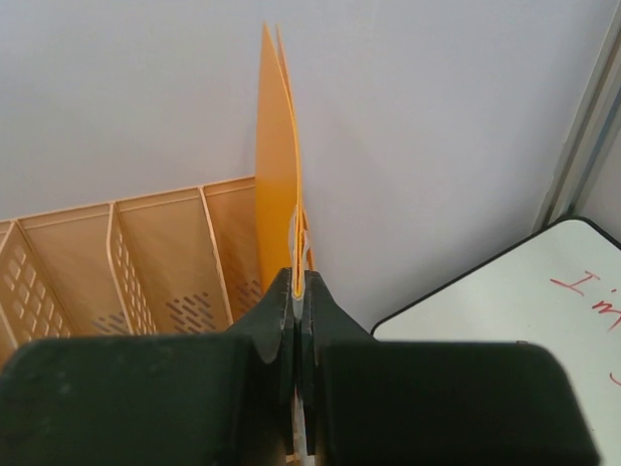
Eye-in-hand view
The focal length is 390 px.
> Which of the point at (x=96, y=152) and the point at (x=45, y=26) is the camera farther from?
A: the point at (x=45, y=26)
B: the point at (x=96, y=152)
B: the point at (x=96, y=152)
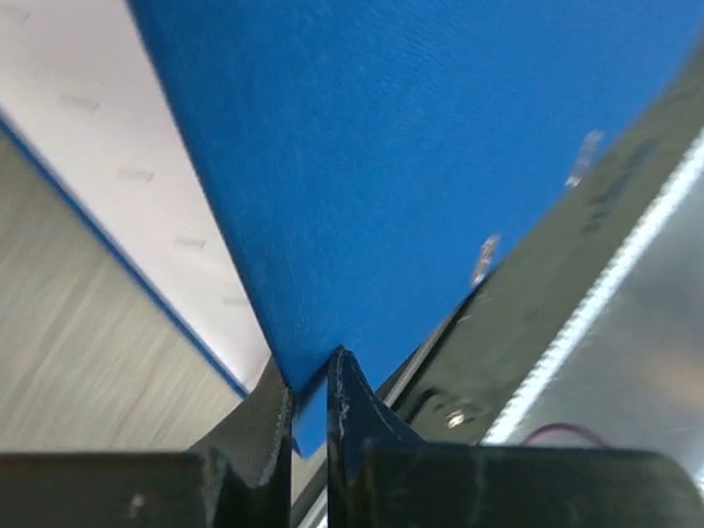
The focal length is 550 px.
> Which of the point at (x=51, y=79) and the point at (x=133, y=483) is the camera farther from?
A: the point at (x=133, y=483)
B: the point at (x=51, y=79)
B: the point at (x=51, y=79)
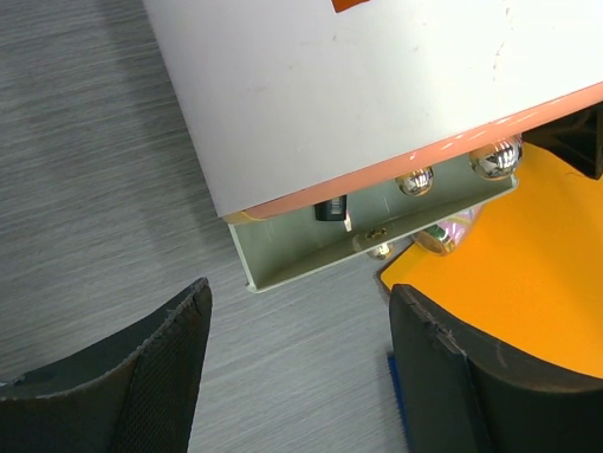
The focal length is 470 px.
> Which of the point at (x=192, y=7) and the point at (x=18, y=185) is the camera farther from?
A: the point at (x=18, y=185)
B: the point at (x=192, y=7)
A: the point at (x=18, y=185)
